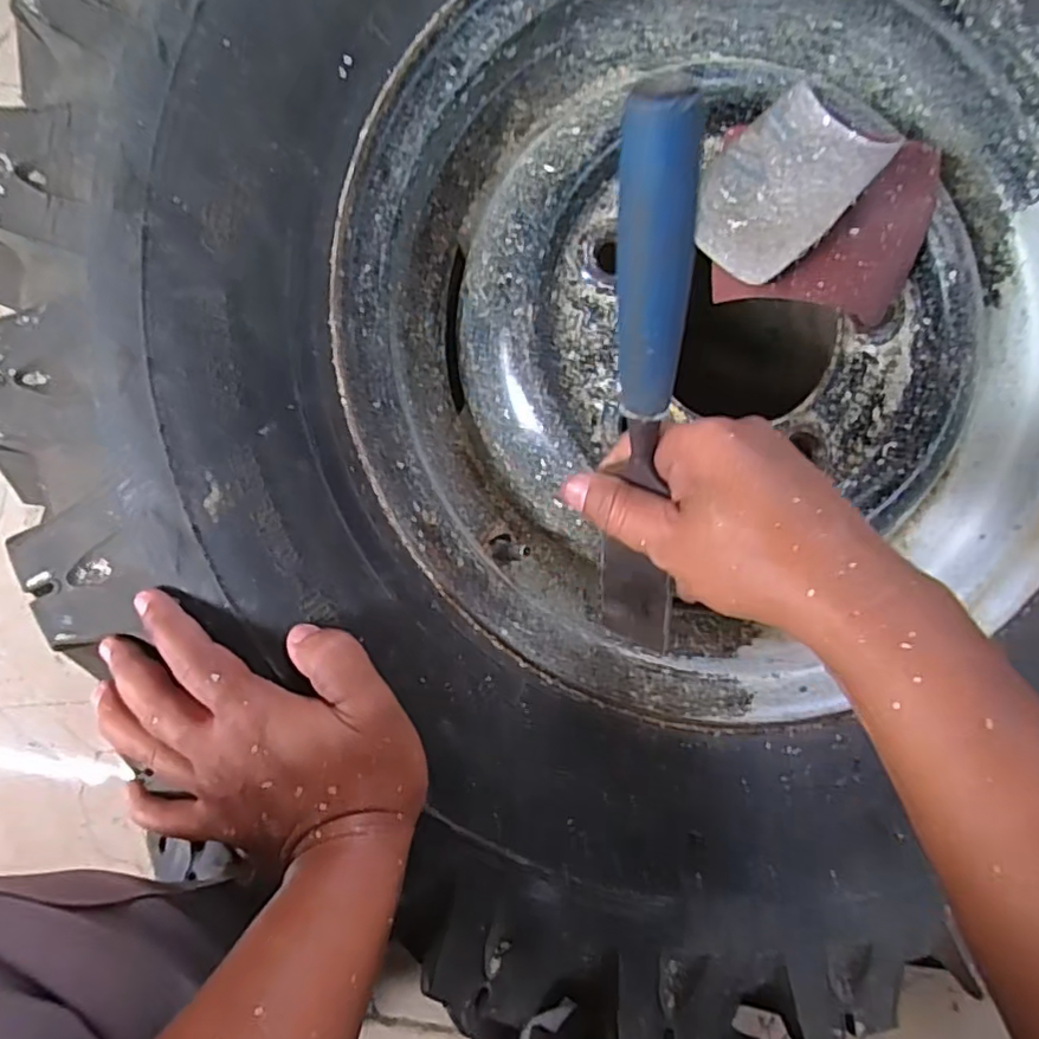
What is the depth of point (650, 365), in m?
0.260
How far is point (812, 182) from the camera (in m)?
0.359
